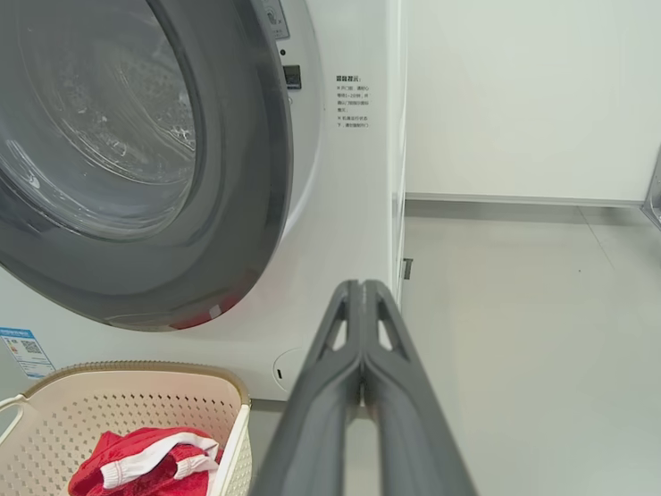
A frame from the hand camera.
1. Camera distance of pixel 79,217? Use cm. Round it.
49 centimetres
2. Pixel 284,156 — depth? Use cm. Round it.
31 centimetres
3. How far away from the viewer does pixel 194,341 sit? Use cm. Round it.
57 centimetres
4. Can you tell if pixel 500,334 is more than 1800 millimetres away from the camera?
Nope
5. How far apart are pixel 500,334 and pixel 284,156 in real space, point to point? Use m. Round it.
0.58 metres
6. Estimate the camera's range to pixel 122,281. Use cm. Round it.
46 centimetres
